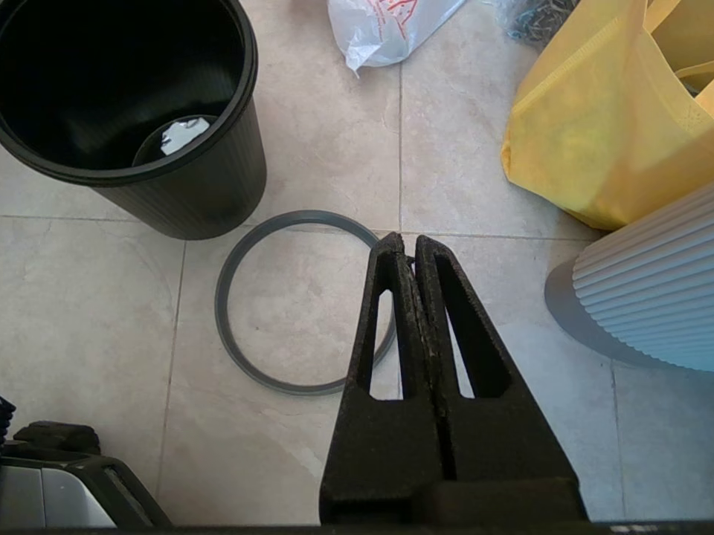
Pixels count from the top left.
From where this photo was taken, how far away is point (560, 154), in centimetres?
roughly 61.1 centimetres

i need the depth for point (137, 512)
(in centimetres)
roughly 40.2 centimetres

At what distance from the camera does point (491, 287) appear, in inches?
roughly 26.9 inches

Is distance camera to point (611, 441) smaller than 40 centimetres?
no

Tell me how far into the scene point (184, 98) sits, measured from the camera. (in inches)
roughly 27.1 inches

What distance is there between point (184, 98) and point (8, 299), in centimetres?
roughly 36.3 centimetres

